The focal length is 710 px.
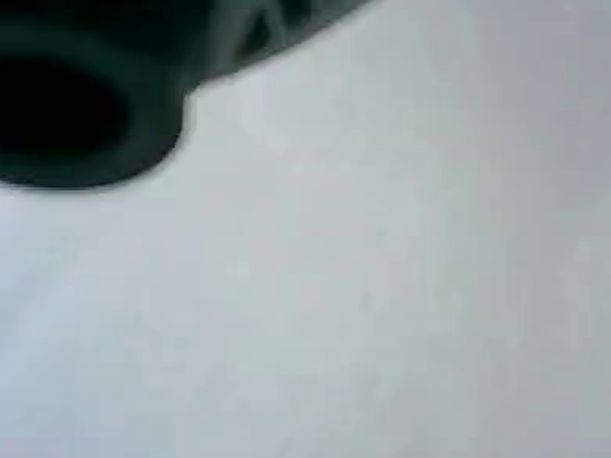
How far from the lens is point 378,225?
19.9cm

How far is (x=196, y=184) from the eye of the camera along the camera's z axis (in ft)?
0.668

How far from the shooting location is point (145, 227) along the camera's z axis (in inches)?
8.23

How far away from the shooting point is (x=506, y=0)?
178 mm

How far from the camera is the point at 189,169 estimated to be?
20.2cm

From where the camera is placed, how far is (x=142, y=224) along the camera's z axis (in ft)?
0.686

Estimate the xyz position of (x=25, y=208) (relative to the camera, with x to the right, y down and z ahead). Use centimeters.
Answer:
(-7.8, -0.5, 21.3)

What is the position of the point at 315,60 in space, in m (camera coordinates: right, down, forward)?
(0.003, -0.043, 0.189)

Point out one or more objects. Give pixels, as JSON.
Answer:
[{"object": "sleeve", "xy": [32, 106]}]

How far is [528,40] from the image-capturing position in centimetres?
18.0

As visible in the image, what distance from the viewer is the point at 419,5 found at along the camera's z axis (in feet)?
0.595
